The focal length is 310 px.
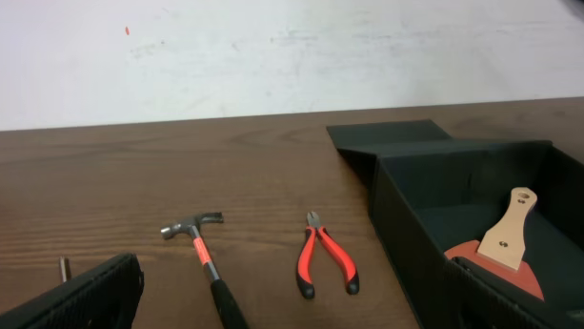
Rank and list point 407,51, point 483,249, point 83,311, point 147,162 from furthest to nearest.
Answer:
1. point 407,51
2. point 147,162
3. point 483,249
4. point 83,311

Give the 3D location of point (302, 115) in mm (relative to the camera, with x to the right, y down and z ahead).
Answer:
(21, -95, 603)

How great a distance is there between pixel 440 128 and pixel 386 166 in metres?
0.28

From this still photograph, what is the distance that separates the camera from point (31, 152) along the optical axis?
0.51 meters

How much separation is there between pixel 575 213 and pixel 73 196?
58.3 centimetres

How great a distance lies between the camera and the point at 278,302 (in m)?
0.27

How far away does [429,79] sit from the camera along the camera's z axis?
0.60 metres

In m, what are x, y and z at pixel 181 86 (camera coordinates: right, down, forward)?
(-0.203, -0.144, 0.567)

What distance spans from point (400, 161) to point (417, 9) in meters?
0.35

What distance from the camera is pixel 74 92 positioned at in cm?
55.8

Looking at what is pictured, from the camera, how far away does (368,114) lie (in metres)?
0.60

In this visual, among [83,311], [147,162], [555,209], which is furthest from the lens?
[147,162]

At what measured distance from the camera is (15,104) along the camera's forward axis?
0.56 meters

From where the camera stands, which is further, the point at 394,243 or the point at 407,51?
the point at 407,51

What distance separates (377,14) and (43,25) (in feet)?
1.82

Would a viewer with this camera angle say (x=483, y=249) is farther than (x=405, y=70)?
No

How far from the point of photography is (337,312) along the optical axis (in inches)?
10.22

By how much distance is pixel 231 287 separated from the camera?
0.28 metres

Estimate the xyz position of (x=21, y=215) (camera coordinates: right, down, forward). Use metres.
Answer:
(-0.330, 0.063, 0.376)

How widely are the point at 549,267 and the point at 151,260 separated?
1.263ft

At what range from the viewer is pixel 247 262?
1.007 ft

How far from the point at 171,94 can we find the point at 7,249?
1.110ft

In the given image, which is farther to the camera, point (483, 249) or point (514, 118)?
point (514, 118)
